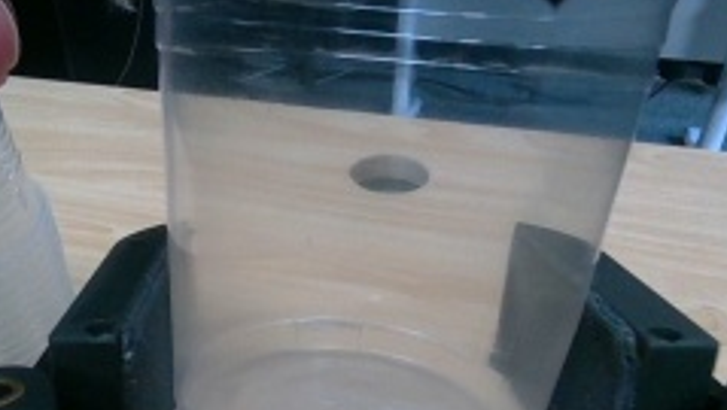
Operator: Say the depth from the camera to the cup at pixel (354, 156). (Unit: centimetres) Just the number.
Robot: 6.3
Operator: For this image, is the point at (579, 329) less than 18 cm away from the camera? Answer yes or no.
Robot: yes
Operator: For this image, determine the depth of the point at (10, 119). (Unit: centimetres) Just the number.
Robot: 48.4
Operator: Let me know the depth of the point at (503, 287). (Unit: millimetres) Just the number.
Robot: 70
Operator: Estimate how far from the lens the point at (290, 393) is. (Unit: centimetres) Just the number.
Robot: 7.4
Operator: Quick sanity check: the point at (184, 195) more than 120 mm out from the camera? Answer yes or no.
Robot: no
